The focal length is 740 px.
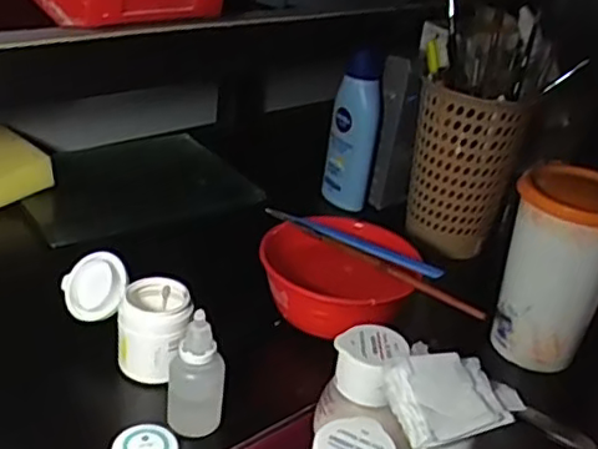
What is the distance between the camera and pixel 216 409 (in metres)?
0.420

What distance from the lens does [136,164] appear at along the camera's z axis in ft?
2.227

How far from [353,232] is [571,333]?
0.524 ft

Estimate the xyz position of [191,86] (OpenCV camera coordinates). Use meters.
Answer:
(-0.118, -0.150, 0.810)

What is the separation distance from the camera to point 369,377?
1.221ft

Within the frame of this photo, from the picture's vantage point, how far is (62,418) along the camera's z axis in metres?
0.451

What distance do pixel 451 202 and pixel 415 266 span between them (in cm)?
11.4

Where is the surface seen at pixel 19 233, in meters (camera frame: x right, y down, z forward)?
(-0.220, 0.007, 0.584)

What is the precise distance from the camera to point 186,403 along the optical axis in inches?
16.23

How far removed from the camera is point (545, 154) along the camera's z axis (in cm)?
65.5

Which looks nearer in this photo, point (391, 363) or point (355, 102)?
point (391, 363)

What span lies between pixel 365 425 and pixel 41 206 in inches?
15.15

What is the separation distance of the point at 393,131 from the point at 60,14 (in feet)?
1.000

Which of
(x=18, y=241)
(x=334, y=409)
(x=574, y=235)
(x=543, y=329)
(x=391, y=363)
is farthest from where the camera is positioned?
(x=18, y=241)

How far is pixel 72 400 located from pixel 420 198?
31.3 cm

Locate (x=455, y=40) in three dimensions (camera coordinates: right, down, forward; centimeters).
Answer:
(12.8, -15.0, 60.6)

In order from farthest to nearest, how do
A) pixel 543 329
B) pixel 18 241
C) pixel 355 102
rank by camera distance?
pixel 355 102 > pixel 18 241 > pixel 543 329

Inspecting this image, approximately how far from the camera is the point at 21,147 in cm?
62.9

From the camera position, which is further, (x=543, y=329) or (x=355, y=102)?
(x=355, y=102)

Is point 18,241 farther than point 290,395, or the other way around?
point 18,241

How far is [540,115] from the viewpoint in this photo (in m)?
0.595

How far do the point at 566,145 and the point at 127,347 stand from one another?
0.430 meters

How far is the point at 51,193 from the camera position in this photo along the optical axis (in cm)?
62.4
